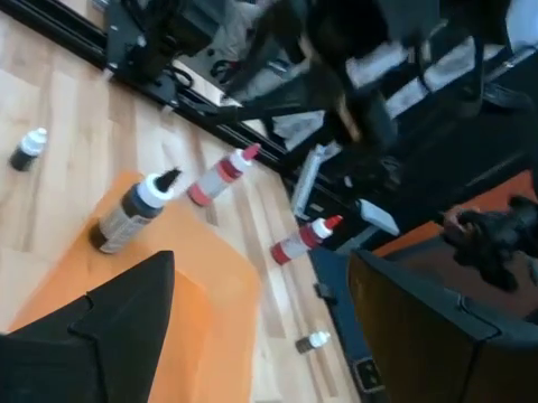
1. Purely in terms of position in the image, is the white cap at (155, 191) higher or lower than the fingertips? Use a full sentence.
The white cap at (155, 191) is higher in the image.
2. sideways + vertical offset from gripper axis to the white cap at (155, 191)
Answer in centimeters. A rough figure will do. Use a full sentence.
The sideways and vertical offset from the gripper's axis to the white cap at (155, 191) is 7 cm to the left and 4 cm down.
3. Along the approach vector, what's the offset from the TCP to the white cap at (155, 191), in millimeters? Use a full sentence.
In the gripper's forward direction, the gap from the tips to the white cap at (155, 191) measures 195 mm.
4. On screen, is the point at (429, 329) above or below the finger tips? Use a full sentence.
The point at (429, 329) appears below the finger tips in the picture.
